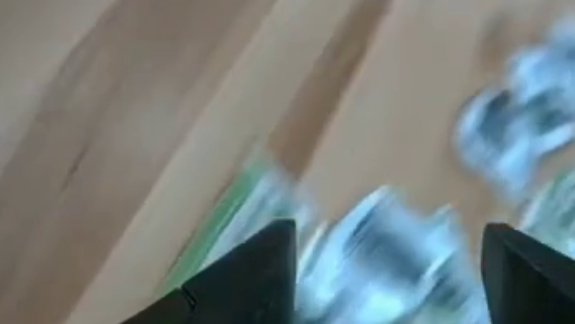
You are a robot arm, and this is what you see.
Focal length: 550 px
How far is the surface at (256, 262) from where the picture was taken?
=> roughly 8.6 centimetres
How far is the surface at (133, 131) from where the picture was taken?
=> roughly 17.9 centimetres
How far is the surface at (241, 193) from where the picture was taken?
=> roughly 19.2 centimetres
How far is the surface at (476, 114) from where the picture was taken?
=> roughly 26.1 centimetres
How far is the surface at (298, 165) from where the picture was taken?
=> roughly 20.6 centimetres
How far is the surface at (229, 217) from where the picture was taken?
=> roughly 18.7 centimetres
